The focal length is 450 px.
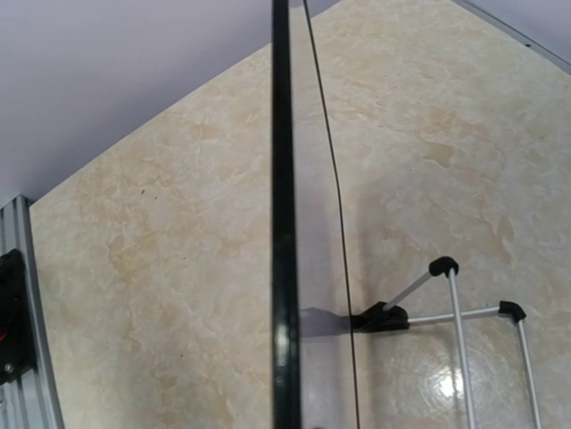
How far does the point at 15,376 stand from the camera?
0.501 m

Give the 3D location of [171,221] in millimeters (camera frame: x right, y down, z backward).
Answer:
(-134, 8, -549)

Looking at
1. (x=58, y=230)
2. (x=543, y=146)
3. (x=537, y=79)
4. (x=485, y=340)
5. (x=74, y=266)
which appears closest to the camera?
(x=485, y=340)

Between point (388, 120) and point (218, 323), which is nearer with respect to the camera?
point (218, 323)

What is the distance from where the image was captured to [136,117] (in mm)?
712

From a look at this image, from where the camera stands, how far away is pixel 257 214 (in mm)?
510

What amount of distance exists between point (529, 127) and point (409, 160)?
0.137 m

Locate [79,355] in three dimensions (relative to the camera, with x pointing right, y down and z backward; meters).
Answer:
(-0.235, 0.164, -0.493)

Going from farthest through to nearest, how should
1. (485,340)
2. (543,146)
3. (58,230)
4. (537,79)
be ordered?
(58,230) > (537,79) > (543,146) > (485,340)

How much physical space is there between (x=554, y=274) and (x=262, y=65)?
0.473 meters

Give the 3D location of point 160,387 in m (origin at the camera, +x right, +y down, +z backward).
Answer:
(-0.123, 0.176, -0.440)

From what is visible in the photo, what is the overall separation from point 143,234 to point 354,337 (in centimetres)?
29.5

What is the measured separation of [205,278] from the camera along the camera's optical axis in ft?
1.609

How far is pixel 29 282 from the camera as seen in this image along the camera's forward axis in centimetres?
57.5

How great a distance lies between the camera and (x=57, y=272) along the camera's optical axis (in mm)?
574

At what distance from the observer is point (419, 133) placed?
0.494 m

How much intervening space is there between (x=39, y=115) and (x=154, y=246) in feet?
0.964

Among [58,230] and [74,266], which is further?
[58,230]

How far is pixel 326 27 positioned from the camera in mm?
648

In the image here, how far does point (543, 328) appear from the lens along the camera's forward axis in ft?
1.147

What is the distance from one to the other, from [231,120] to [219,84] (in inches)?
3.33

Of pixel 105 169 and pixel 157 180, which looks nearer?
pixel 157 180

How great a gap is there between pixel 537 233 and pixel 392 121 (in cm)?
20.8
